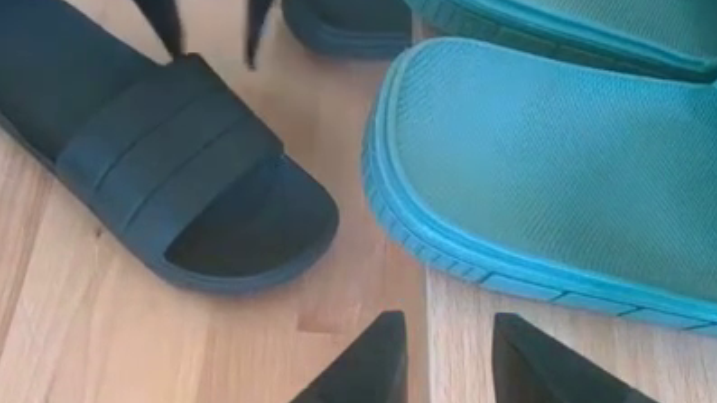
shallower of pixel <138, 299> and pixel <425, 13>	pixel <425, 13>
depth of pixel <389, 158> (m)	0.162
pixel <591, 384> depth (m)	0.071
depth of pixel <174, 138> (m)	0.306
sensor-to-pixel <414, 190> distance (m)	0.160
